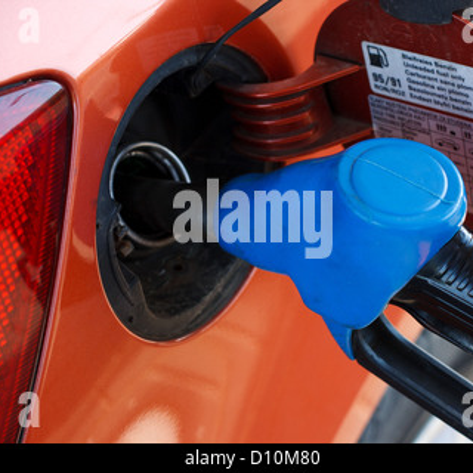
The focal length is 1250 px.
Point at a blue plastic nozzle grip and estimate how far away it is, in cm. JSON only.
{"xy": [346, 225], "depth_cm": 59.1}
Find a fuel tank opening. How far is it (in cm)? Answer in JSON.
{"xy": [141, 178], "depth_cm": 67.5}
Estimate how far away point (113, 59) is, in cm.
58.4
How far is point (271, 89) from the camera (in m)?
0.653
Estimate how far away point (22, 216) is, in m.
0.567
